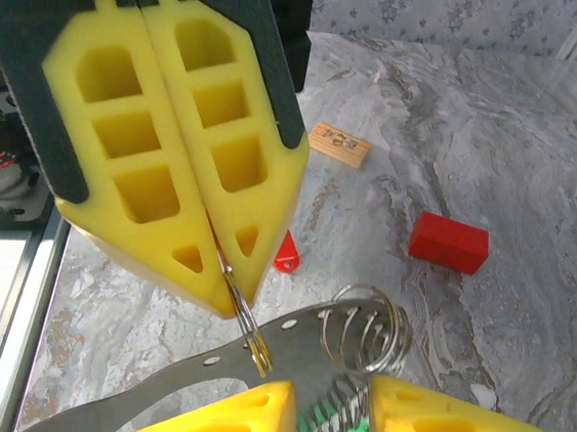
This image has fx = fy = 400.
1. Would shifting the gripper to the left, as the camera sees it, shrink its sideways misalignment with the red block @ (449,243)?
no
2. Suppose the red block @ (449,243) and a cup placed at the exact middle of the image trade positions. Which way does the red block @ (449,243) travel, left or right?
left
